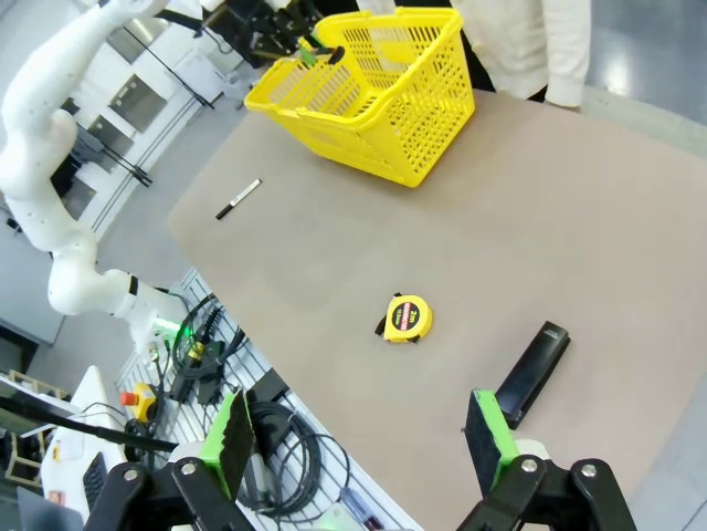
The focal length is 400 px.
additional distance the tape measure near 405,318 beyond the stapler near 534,373 ... 0.132 m.
the spot at 206,96 vs the spot at 542,195 closest ... The spot at 542,195.
the spot at 40,375 camera range ... 3.698 m.
farther one between the spot at 358,104 and the spot at 441,71 ... The spot at 358,104.
the spot at 452,328 → the spot at 40,375 length ... 5.199 m.
real distance the stapler near 534,373 to the tape measure near 405,318 ... 0.182 m.
